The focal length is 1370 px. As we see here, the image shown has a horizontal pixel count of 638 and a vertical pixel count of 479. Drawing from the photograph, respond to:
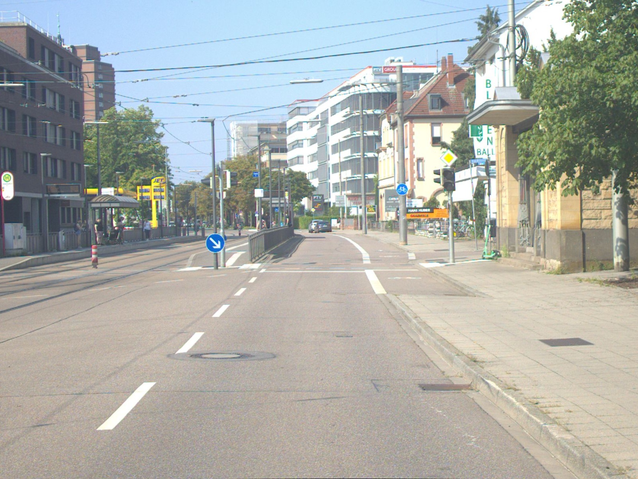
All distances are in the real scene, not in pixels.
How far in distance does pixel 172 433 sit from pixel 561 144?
1793 centimetres

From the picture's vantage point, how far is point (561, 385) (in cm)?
1220

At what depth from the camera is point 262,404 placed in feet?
38.6

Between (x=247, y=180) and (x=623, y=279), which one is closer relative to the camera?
(x=623, y=279)

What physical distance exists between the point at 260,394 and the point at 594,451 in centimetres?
444

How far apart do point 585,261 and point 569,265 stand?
395 mm

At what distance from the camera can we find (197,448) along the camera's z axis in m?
9.44

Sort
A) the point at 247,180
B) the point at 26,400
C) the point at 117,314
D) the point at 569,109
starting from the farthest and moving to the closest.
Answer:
the point at 247,180 → the point at 569,109 → the point at 117,314 → the point at 26,400

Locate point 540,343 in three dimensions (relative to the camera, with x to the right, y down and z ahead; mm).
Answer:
(2605, 1216, 16011)

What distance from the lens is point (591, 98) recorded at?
2518 centimetres

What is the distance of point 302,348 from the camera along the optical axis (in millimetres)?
16958

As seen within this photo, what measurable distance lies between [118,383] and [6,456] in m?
4.15

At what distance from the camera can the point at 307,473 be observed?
333 inches

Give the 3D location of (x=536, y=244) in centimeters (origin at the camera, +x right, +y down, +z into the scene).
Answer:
(637, 13, 3998)

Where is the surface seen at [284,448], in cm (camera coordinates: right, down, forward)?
(-24, 142, 941)

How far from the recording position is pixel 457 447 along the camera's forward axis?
9511 millimetres

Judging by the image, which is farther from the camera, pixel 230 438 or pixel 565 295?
pixel 565 295

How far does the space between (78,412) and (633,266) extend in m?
22.2

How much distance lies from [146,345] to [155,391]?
4.85 m

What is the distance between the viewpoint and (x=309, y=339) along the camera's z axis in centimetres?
1819

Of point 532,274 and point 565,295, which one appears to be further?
point 532,274

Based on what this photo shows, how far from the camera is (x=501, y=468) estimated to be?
8.70 metres

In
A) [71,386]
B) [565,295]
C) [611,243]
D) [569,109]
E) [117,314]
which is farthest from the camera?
[611,243]
